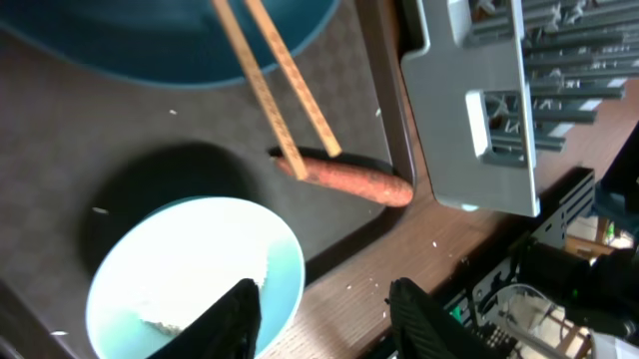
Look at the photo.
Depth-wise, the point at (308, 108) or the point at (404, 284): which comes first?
The point at (404, 284)
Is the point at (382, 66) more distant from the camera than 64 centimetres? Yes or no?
No
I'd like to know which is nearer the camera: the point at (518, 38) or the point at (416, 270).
The point at (518, 38)
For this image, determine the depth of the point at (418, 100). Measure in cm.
28.4 centimetres
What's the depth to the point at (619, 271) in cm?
30.5 centimetres
